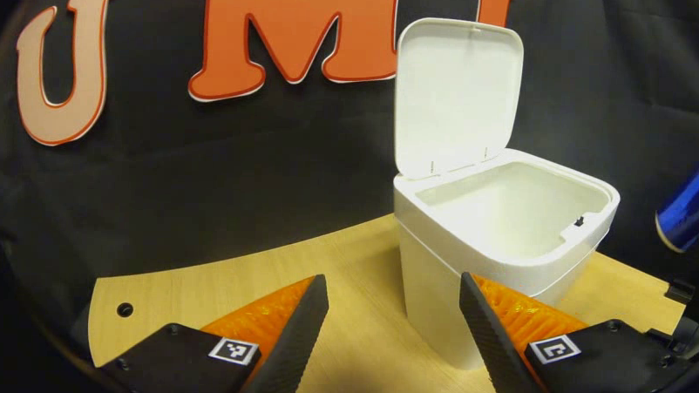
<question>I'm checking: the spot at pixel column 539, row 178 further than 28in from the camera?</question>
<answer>No.</answer>
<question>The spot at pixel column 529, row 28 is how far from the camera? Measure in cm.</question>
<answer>50.1cm.</answer>
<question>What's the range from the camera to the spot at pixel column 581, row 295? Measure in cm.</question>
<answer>35.0cm.</answer>
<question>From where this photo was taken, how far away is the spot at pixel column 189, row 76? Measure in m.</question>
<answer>0.319m.</answer>
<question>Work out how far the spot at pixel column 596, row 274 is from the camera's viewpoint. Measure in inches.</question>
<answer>14.8in.</answer>
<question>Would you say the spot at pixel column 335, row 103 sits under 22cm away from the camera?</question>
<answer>No.</answer>
